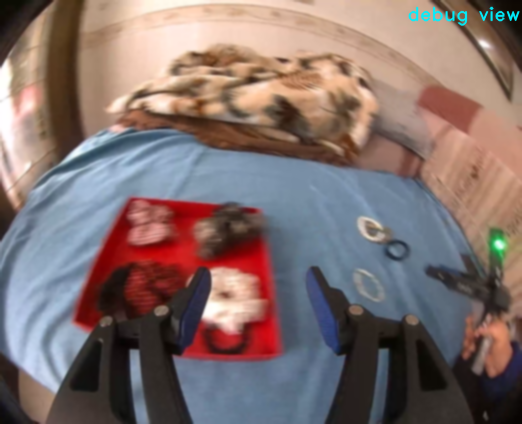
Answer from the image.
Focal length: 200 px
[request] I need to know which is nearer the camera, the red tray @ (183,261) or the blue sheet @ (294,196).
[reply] red tray
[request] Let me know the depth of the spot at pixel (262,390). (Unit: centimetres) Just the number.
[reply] 15.9
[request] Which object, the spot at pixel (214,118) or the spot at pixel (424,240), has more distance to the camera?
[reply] spot at pixel (214,118)
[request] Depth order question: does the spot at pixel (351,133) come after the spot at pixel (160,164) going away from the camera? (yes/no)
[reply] yes
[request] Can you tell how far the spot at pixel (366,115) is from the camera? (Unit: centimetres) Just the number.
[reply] 51.0
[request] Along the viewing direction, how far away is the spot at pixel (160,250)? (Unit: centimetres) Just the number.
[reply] 27.0
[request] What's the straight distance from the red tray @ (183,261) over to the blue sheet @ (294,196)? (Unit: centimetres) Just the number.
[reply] 27.9
